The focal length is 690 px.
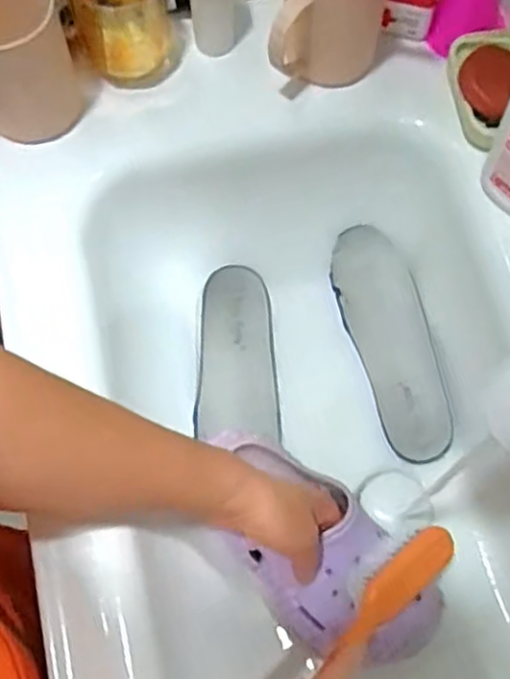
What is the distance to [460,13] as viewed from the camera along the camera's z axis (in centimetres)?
64.7

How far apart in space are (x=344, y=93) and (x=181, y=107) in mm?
148

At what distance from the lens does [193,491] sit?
43.0 centimetres

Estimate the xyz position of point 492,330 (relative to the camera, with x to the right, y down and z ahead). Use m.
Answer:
(0.223, -0.007, 0.634)

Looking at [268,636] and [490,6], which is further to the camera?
[490,6]

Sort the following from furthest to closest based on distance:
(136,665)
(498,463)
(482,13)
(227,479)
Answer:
1. (482,13)
2. (498,463)
3. (136,665)
4. (227,479)

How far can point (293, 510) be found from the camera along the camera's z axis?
481mm

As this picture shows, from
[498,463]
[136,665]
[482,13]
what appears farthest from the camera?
[482,13]

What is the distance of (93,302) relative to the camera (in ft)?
2.248

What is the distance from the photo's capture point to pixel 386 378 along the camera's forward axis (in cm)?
66.4

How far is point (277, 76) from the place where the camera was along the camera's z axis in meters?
0.647

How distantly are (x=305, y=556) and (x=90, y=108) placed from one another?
43.2cm

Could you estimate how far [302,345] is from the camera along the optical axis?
693 millimetres

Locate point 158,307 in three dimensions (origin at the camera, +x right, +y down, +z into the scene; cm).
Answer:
(-9.5, -2.9, 69.8)

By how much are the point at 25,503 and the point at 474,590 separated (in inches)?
14.62

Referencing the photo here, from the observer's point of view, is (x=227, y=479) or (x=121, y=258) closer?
(x=227, y=479)

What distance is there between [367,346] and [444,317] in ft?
0.260

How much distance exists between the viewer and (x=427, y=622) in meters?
0.519

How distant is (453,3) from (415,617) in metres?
0.537

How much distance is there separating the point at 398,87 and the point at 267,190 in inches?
5.85

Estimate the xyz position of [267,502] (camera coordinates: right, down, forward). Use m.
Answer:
(0.009, 0.112, 0.460)

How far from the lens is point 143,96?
0.653m
